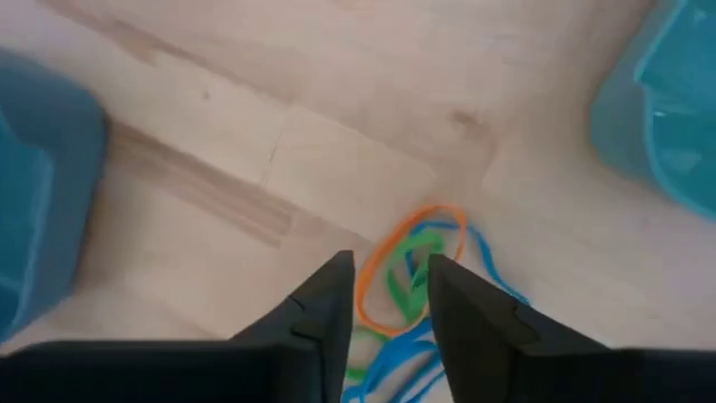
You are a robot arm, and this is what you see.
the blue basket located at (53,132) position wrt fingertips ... Left by 5.5 inches, then up by 1.2 inches, then forward by 2.2 inches
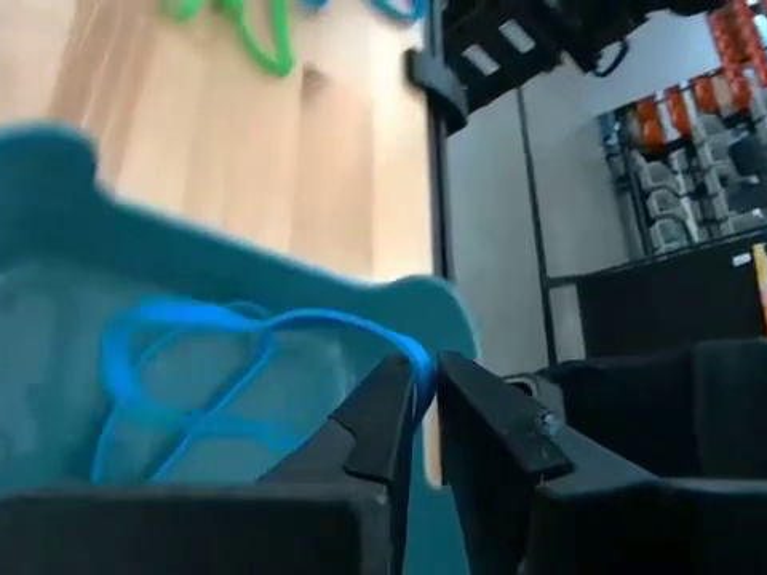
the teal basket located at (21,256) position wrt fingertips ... Left by 4.1 inches, then up by 0.7 inches, then forward by 1.3 inches
